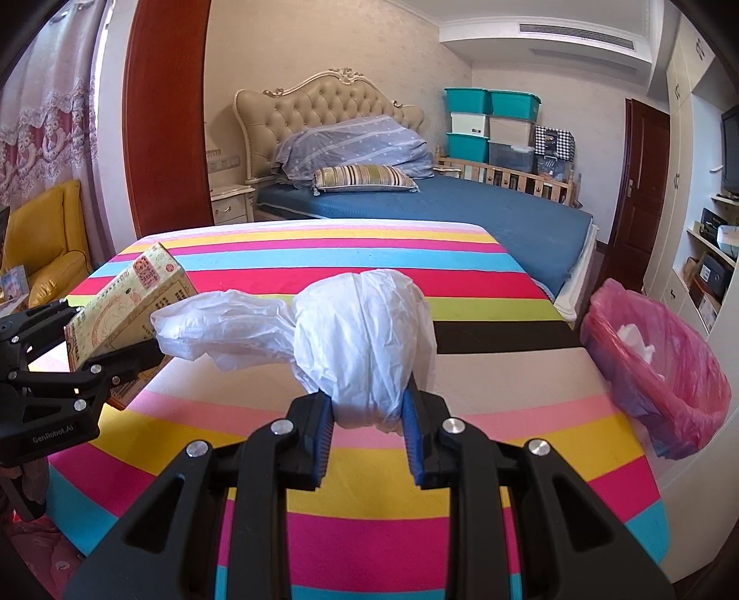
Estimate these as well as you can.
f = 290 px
What's the z-distance of point (228,264) from the camera?

roughly 372 mm

What's the z-distance of point (403,105) from the camera?

roughly 2447 mm

What's the z-distance of point (209,370) from the camera?

roughly 201 mm

